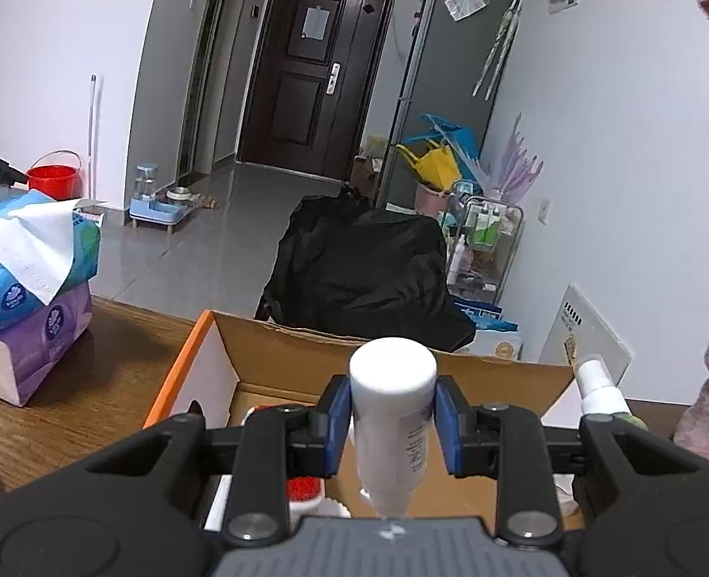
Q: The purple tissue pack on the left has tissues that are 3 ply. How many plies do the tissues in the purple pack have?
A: The tissues in the purple pack have 3 plies.
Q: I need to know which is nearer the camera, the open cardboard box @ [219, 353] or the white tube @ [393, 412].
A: the white tube
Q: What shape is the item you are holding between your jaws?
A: It is roughly cylindrical, with a rounded top and a narrower bottom end.
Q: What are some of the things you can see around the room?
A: A door, a red bucket, tissue packs, an open box and a white bottle.
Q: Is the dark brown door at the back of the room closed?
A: Yes, it's closed.
